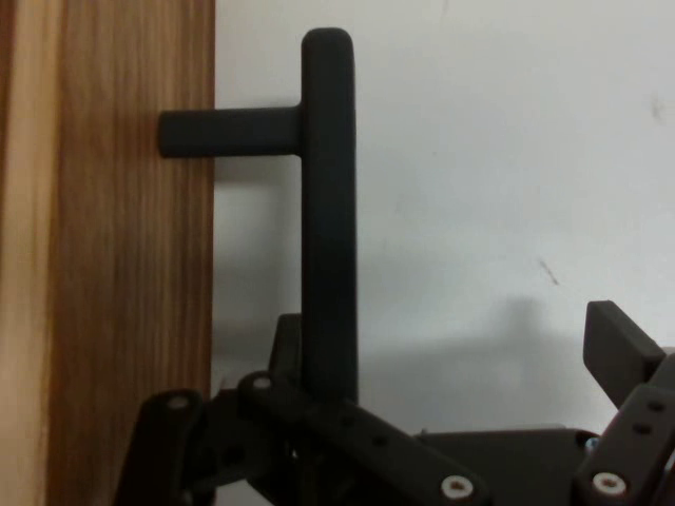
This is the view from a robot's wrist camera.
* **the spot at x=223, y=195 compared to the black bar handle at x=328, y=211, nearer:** the black bar handle at x=328, y=211
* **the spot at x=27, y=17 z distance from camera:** 13cm
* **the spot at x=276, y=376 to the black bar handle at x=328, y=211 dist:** 5cm
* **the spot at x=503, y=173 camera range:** 23cm
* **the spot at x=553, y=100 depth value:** 23cm
